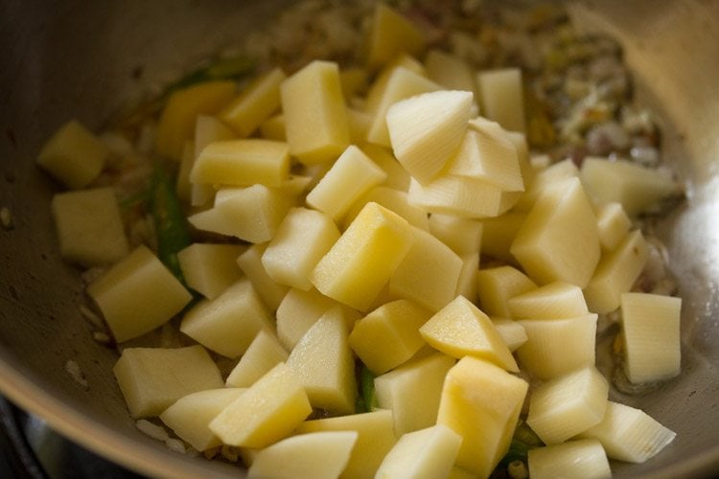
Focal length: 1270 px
Question: Length of the raw potato piece @ <163, 376> (longest side)? Use inches. Just the number.
Answer: 0.9

Question: Depth reading at the diced potato cube @ <482, 408>? Use inches. Just the number.
Answer: 11.1

Question: I'd like to know the width of the diced potato cube @ <482, 408>. Use inches. Just the number.
Answer: 0.7

Question: Give the 3D distance separating the raw potato piece @ <163, 376> and the diced potato cube @ <482, 408>. Use inches. Just the number.
Answer: 3.1

Question: how far away is the raw potato piece @ <163, 376> from the camera in this shot
Use inches. Just the number.
Answer: 12.0

